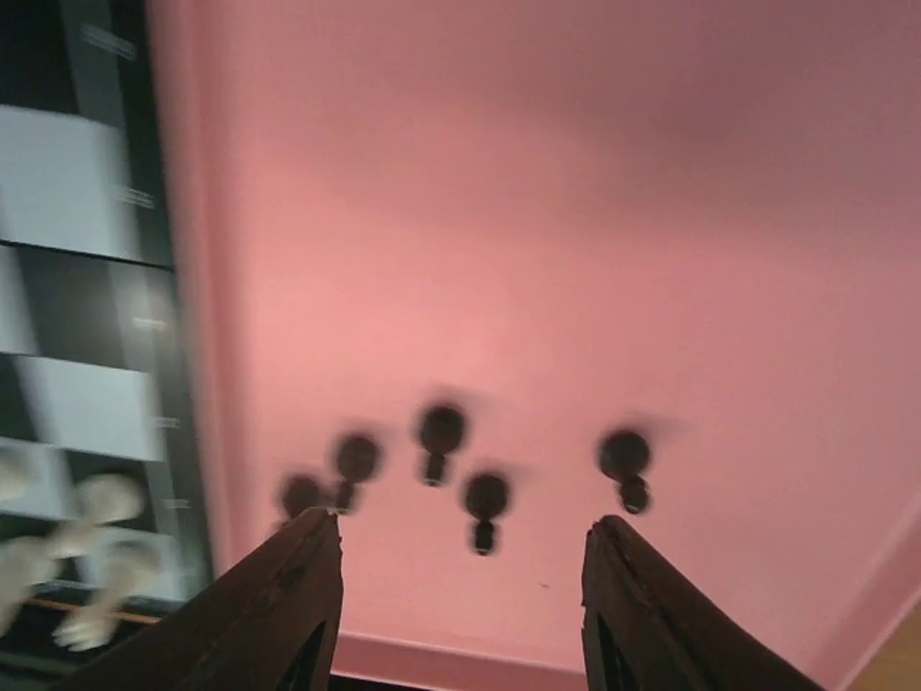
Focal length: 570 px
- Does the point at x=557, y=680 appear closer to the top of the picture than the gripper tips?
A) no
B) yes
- A) no
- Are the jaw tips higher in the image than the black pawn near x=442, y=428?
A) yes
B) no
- B) no
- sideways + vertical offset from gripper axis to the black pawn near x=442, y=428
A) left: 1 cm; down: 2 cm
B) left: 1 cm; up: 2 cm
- A) left: 1 cm; down: 2 cm
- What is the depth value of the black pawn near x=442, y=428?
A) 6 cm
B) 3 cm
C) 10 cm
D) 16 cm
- D) 16 cm
